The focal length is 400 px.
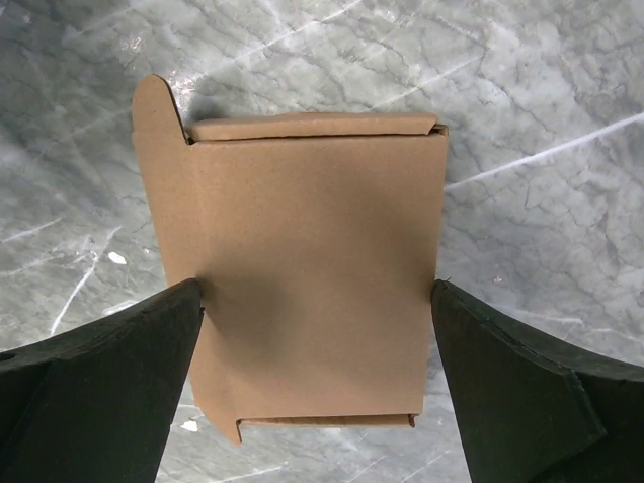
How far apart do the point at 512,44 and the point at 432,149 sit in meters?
0.051

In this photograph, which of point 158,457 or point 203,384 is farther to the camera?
point 203,384

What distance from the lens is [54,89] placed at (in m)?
0.153

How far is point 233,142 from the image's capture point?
128 mm

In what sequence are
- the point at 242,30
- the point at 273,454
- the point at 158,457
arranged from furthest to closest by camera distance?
1. the point at 273,454
2. the point at 242,30
3. the point at 158,457

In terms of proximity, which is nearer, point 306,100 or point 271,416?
point 306,100

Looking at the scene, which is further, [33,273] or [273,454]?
[273,454]

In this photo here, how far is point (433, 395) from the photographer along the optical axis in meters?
0.203

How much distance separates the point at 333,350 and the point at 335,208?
0.199 ft

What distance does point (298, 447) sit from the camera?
0.225m

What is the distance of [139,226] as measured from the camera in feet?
0.574

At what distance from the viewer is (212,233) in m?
0.140

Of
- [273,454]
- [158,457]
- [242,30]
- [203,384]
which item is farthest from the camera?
[273,454]

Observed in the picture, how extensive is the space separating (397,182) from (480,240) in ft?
0.190

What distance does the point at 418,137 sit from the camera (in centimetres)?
12.6

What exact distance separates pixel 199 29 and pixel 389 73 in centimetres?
6.9

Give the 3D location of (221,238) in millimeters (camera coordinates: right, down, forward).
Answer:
(-35, -1, 141)

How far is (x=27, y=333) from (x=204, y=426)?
10.3cm

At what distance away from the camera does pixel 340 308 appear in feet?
0.500

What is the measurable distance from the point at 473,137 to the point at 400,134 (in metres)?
0.040

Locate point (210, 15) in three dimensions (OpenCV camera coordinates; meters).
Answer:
(-0.039, -0.079, 0.139)

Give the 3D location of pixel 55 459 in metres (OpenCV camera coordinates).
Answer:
(-0.050, 0.041, 0.075)

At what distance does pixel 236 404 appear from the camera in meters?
0.174
